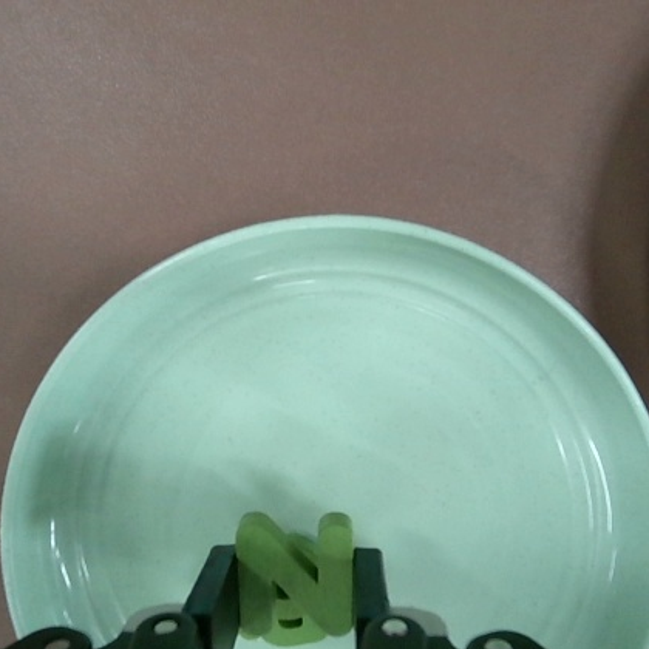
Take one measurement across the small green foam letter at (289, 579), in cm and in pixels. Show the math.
Actual span ≈ 2.8 cm
Edge pixels: (240, 579), (351, 579)
Span in the image = 351 - 240 = 111 px
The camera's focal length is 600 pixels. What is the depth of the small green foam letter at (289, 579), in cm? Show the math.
Depth = focal length × actual span / span in the image = 600 × 2.8 / 111 = 15.1 cm
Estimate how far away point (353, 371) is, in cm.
19.1
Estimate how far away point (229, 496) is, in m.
0.197
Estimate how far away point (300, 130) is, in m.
0.186
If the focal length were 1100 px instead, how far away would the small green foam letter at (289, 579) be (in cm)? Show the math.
Depth = focal length × actual span / span in the image = 1100 × 2.8 / 111 = 27.7 cm
